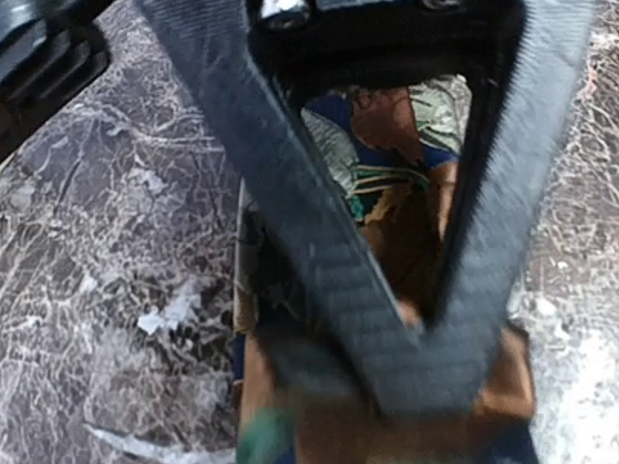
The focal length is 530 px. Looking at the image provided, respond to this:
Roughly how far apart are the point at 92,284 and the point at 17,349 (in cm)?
3.0

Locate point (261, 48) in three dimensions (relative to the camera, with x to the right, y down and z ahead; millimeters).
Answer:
(-7, -25, 69)

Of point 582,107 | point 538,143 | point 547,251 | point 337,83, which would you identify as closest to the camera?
point 538,143

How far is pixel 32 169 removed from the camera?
17.1cm

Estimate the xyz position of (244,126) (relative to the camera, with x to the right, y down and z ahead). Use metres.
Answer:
(-0.009, -0.014, 0.069)

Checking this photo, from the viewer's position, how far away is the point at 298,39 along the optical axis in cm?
7.2

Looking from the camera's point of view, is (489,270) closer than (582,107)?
Yes

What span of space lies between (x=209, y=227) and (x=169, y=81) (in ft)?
0.234

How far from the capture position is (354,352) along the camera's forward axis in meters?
0.076

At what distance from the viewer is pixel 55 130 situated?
7.09 inches

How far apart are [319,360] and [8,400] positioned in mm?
95

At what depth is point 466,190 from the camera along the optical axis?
73mm

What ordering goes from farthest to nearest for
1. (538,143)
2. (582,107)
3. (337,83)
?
(582,107) → (337,83) → (538,143)

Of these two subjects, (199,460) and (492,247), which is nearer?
(492,247)

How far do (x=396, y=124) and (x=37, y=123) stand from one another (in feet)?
0.276

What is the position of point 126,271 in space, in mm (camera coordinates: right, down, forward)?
(-51, 11, 140)

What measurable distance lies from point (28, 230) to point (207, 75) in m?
0.119

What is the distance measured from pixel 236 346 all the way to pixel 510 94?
0.282 feet

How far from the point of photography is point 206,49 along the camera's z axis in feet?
0.214

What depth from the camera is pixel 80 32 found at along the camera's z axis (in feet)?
0.304

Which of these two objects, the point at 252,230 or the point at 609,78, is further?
the point at 609,78

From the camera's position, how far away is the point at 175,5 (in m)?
0.064

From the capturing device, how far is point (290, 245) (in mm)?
74
